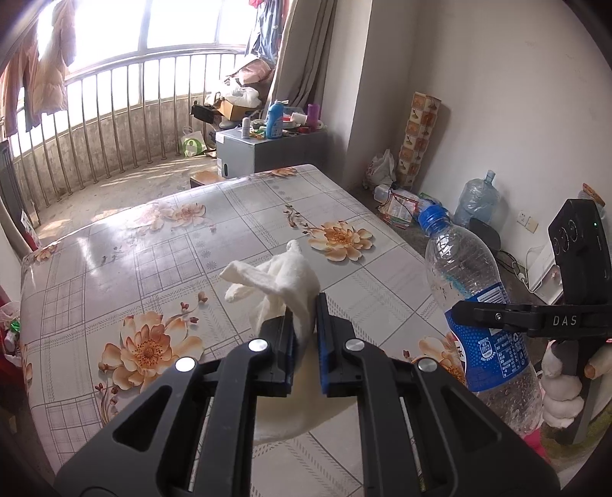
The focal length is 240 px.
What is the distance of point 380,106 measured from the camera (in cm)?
135.1

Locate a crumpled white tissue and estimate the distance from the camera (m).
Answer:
(283,283), 0.094 m

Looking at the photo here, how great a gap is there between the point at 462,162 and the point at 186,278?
1806mm

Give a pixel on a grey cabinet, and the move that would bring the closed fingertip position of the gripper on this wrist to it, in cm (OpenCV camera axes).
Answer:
(264, 151), offset (-20.5, -47.3, 92.3)

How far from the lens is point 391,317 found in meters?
0.272

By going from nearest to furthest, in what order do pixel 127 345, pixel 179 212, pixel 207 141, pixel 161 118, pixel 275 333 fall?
pixel 275 333
pixel 127 345
pixel 179 212
pixel 161 118
pixel 207 141

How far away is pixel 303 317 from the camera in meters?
0.092

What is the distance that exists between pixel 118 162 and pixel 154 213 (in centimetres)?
202.1

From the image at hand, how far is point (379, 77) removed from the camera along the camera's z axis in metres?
1.181

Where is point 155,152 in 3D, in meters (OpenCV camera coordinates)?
(-1.473, -0.877, 1.810)

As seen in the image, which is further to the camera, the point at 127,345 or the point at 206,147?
the point at 206,147

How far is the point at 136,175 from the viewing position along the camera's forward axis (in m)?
1.590

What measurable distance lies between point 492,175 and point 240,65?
193.4cm

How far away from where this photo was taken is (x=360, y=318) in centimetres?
26.8

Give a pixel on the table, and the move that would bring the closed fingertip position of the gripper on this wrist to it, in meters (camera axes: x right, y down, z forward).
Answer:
[161, 245], offset (-0.230, -0.031, 0.189)

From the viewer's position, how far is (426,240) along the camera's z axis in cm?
128.0

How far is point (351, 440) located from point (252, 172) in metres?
1.107

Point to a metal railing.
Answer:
(115,115)

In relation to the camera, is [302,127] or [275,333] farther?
[302,127]

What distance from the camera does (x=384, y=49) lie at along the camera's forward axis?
1.050 meters

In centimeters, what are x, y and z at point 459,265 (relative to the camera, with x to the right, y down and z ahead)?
(12.2, 1.8, 16.1)
